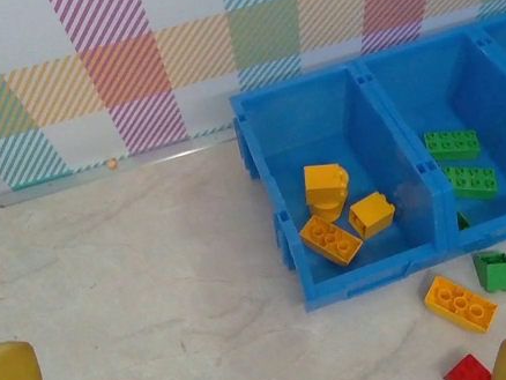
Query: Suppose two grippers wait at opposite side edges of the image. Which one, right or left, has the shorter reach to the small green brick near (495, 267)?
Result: right
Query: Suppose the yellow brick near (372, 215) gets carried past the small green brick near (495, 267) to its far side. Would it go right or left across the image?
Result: right
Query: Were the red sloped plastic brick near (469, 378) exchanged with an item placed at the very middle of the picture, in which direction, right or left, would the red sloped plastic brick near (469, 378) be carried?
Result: left
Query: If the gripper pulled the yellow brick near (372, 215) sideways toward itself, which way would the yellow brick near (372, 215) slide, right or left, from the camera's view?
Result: left
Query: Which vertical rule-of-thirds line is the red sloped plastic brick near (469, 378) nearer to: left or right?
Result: right
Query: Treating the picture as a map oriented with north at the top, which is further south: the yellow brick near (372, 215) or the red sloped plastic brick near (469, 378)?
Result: the red sloped plastic brick
